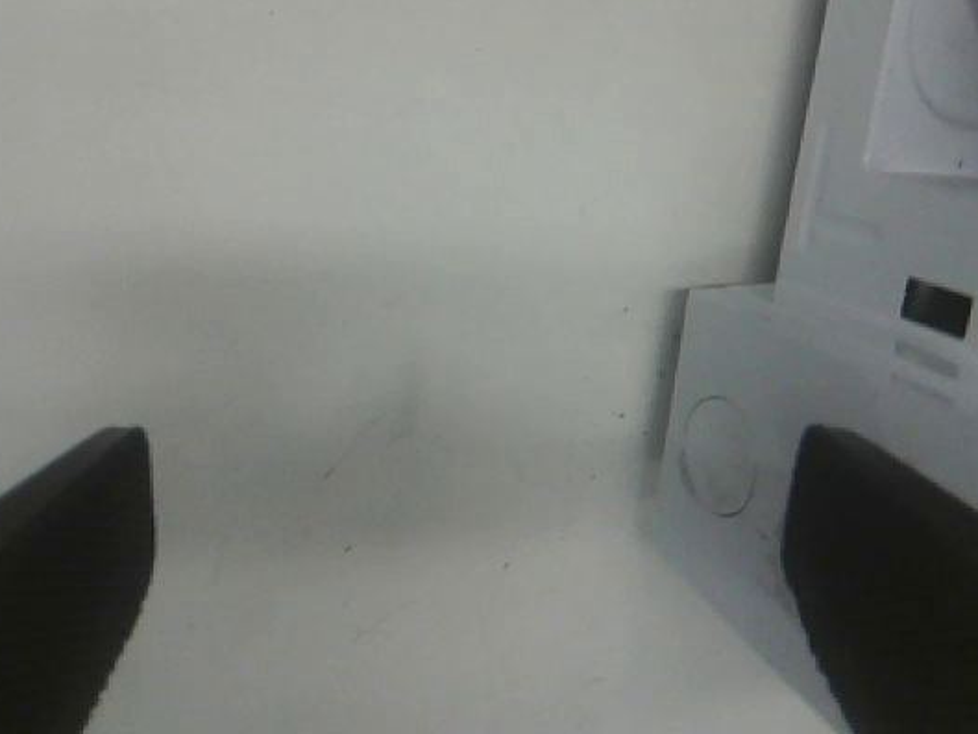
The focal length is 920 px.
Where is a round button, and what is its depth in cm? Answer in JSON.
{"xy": [716, 457], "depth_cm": 29.2}
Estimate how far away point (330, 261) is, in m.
0.282
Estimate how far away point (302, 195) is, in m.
0.274
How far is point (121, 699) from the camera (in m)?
0.287
